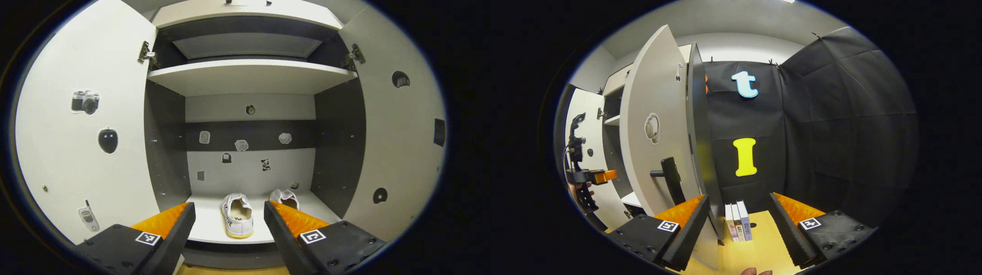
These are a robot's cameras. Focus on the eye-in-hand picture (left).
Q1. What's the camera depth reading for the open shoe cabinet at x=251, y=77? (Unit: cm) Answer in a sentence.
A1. The open shoe cabinet at x=251, y=77 sits 34.3 cm from the camera.

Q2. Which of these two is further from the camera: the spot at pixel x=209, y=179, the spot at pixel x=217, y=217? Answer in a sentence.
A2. Between the spot at pixel x=209, y=179 and the spot at pixel x=217, y=217, the object deeper in the scene is the spot at pixel x=209, y=179.

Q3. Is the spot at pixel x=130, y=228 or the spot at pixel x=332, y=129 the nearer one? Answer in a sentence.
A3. In this photo, of the spot at pixel x=130, y=228 and the spot at pixel x=332, y=129, the one closer to the camera is the spot at pixel x=130, y=228.

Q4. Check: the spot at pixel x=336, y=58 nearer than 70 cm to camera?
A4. yep

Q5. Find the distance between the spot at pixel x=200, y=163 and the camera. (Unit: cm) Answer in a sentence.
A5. The camera sees the spot at pixel x=200, y=163 at a depth of 50.5 cm.

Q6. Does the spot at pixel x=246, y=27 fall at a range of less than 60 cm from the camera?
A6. yep

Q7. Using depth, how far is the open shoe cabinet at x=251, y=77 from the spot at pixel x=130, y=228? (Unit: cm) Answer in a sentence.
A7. The distance of the open shoe cabinet at x=251, y=77 from the spot at pixel x=130, y=228 is about 39.1 cm.

